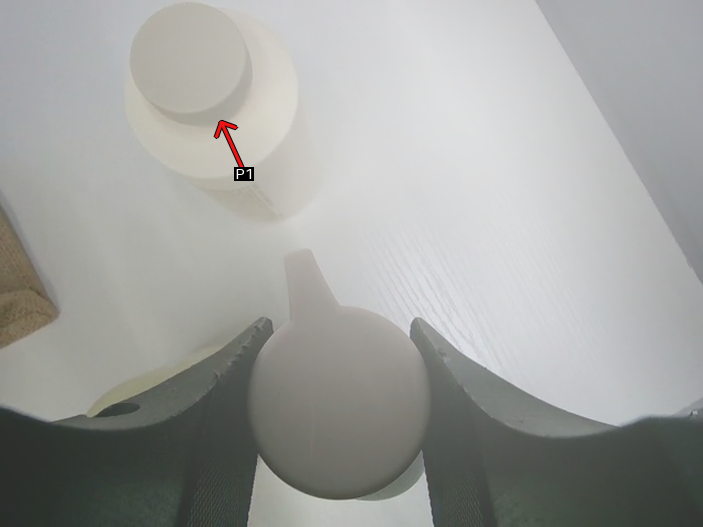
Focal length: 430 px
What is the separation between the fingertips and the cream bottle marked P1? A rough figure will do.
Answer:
Around 0.08 metres
